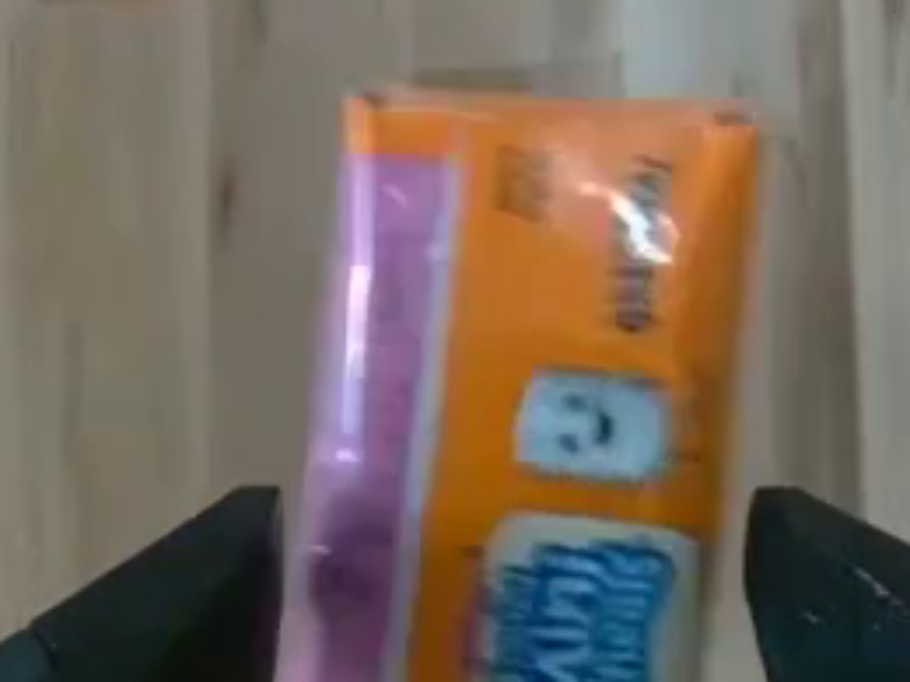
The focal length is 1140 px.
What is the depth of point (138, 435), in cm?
23.9
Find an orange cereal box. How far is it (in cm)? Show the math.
Location: (505, 463)
Opposite edges: (316, 420), (726, 466)
Size in the image = sqrt((726 - 316)^2 + (466 - 420)^2) = 413 px
True size: about 4.0 cm
Depth = focal length * true size / size in the image = 1140 * 4.0 / 413 = 11.0 cm
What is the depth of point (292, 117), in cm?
24.0
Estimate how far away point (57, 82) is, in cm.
24.5
